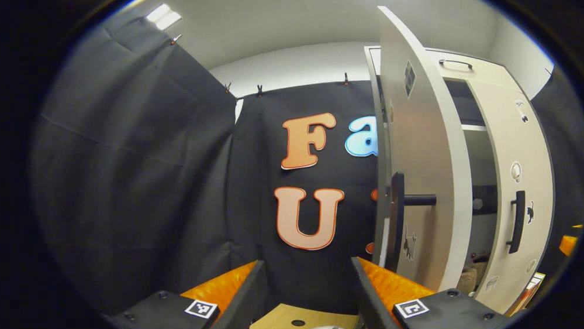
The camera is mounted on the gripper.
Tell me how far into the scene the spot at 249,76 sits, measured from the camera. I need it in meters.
Around 1.486 meters
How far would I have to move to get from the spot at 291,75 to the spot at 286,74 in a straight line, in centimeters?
Around 6.1 centimeters
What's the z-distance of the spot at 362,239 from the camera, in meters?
Around 0.719 meters
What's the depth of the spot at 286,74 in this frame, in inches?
Around 54.6 inches
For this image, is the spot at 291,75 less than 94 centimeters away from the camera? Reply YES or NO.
NO
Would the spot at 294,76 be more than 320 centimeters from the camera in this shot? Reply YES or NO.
NO
